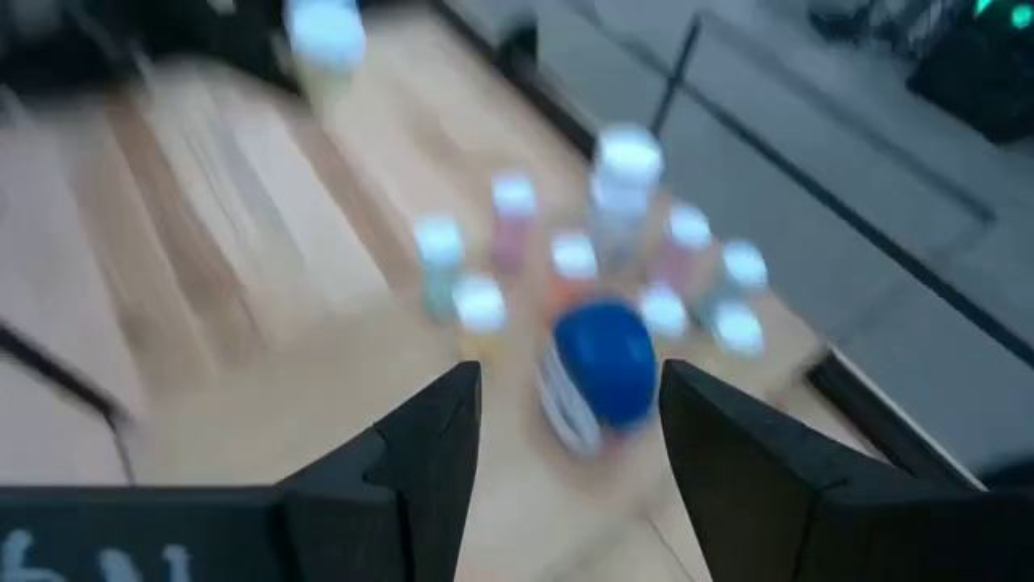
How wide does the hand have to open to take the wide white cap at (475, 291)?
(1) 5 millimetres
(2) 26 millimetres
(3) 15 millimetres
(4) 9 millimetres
(2) 26 millimetres

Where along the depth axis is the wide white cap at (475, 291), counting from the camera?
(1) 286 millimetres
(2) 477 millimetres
(1) 286 millimetres

